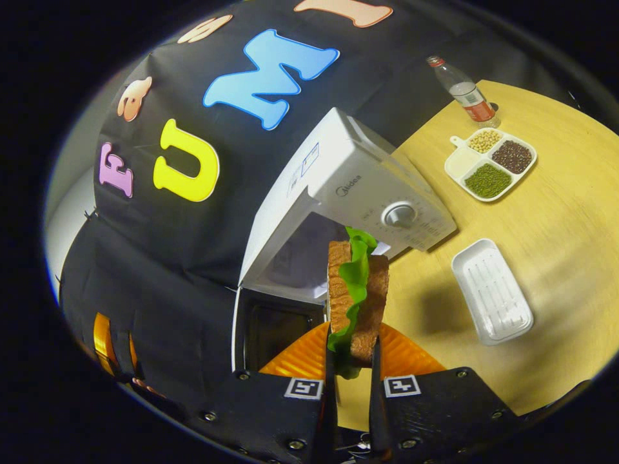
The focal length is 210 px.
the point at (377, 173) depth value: 200 mm
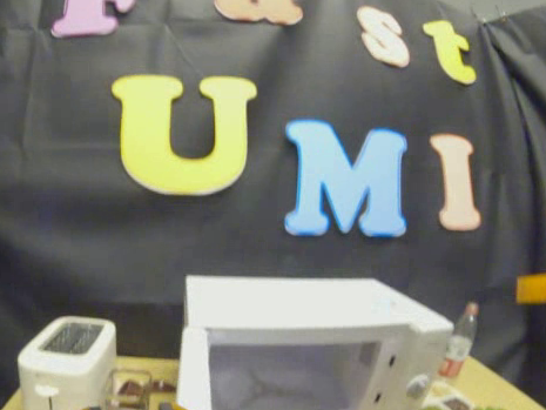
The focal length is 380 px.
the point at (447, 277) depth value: 1085 mm
